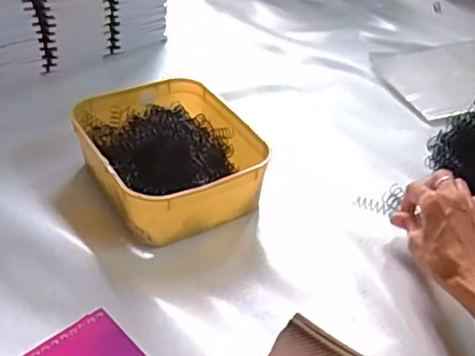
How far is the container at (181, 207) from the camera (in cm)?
60.2
